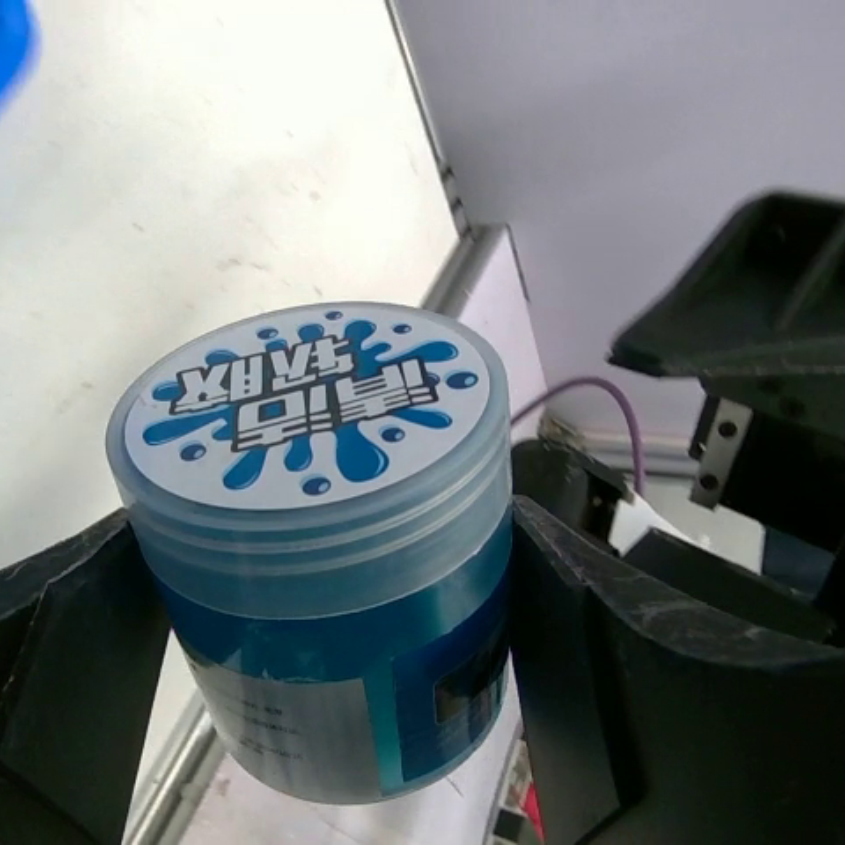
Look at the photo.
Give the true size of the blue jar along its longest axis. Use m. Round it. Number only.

0.09

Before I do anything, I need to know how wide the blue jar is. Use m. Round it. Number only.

0.06

